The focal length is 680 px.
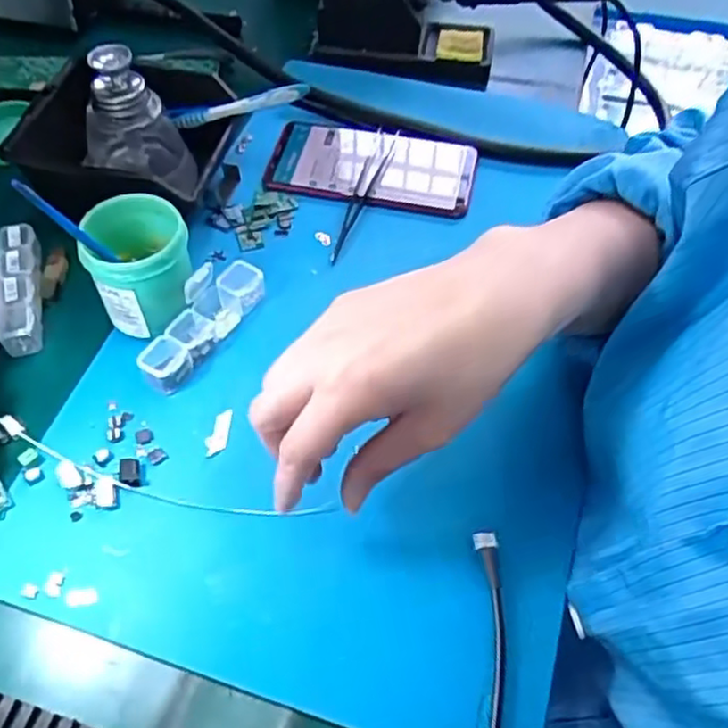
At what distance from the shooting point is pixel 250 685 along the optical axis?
309 mm

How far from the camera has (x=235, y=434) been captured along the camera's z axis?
388 millimetres

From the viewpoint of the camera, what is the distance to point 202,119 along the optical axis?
1.668 ft

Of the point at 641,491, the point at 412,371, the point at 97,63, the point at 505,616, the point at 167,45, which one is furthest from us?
the point at 167,45

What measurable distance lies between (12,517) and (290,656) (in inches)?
6.62

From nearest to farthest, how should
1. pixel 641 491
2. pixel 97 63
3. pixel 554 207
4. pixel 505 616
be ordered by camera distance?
pixel 641 491 → pixel 505 616 → pixel 554 207 → pixel 97 63

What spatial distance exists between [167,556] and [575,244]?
0.818 feet

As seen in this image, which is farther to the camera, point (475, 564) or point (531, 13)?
point (531, 13)

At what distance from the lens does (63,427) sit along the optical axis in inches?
15.18

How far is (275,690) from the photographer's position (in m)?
0.31

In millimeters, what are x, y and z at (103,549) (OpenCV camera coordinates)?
(-136, 97, 345)

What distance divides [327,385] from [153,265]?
0.16 meters

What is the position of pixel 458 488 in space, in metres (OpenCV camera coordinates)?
(0.050, 0.067, 0.363)

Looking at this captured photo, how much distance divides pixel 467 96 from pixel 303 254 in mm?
240

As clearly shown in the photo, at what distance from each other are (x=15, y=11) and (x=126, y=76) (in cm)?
26.6

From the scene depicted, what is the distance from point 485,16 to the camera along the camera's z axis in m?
0.65

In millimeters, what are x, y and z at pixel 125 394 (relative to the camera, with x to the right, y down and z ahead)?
(-144, 19, 404)

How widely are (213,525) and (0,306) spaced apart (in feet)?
0.66

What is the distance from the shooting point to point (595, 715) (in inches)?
16.83

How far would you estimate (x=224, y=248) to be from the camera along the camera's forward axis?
474mm

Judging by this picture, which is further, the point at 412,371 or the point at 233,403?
the point at 233,403

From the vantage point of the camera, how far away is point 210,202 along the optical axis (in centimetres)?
49.8

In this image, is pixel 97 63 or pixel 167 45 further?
pixel 167 45
